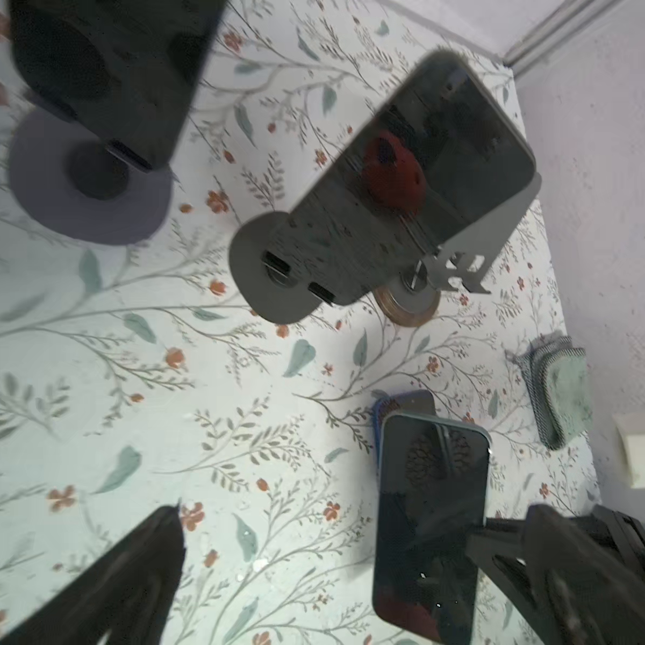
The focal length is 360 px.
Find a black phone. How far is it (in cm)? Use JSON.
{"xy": [439, 159], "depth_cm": 16.5}
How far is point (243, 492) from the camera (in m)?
0.237
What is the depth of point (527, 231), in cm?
49.3
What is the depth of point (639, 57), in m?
0.479
